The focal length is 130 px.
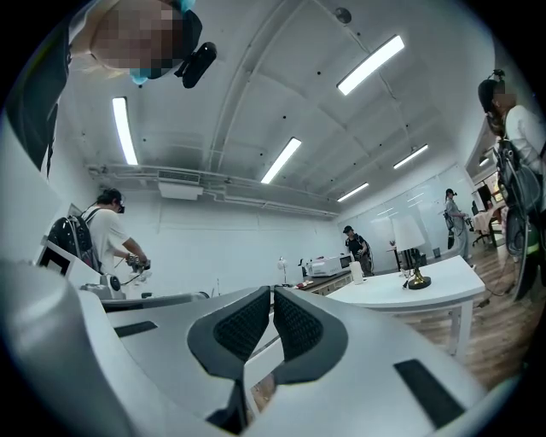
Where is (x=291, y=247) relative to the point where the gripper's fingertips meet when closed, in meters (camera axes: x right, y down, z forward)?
(0.572, 0.799, 3.857)

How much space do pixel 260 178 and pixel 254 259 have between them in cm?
239.9

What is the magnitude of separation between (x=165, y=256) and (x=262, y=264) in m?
2.290

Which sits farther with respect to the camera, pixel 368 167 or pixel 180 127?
pixel 368 167

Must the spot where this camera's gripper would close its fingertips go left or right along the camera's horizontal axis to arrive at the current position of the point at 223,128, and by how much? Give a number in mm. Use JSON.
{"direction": "left", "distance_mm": 917}

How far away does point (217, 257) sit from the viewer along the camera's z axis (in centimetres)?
277.5

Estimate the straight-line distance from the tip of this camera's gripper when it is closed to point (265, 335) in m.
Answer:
0.478

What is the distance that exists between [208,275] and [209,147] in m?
2.724

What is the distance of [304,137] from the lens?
106.81 inches

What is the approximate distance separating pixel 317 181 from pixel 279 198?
5.525ft

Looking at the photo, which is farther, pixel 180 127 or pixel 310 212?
pixel 310 212

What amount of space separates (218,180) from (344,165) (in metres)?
4.000

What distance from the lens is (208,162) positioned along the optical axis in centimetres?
241.1

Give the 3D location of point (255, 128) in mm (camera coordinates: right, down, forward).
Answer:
(-369, -1907, 2292)

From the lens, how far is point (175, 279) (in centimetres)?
213.6

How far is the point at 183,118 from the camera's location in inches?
61.70

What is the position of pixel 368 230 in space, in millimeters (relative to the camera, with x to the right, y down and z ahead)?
(3736, 387, 4330)

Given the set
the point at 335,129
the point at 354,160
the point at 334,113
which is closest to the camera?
the point at 334,113

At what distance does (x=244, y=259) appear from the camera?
10.067ft

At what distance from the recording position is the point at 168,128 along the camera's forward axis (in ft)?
5.298

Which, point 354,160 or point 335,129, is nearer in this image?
point 335,129

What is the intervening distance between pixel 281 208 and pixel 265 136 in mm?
2121

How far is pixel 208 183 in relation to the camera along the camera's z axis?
272.1cm

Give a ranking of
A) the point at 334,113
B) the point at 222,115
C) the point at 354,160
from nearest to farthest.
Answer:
the point at 222,115 → the point at 334,113 → the point at 354,160

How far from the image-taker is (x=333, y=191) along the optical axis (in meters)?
5.194

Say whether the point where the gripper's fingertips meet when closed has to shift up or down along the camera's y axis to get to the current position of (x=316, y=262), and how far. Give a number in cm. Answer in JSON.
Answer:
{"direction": "down", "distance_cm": 57.2}

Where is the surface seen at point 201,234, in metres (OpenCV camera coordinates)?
(-1.679, 0.312, 2.769)
